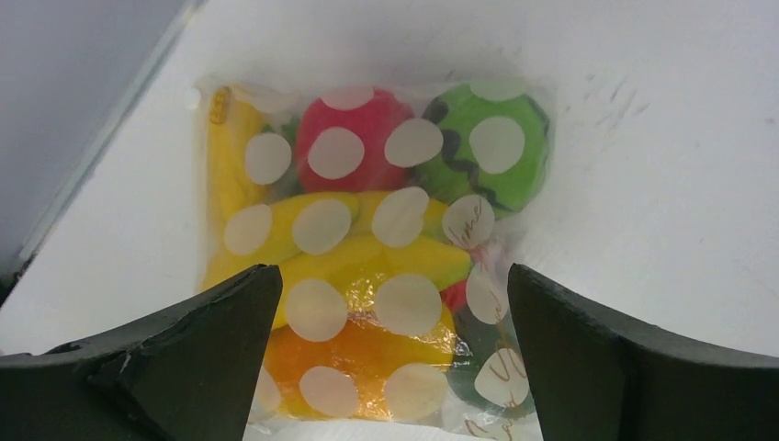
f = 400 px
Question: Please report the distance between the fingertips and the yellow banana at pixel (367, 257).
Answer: 5.1 cm

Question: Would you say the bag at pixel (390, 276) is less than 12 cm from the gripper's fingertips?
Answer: Yes

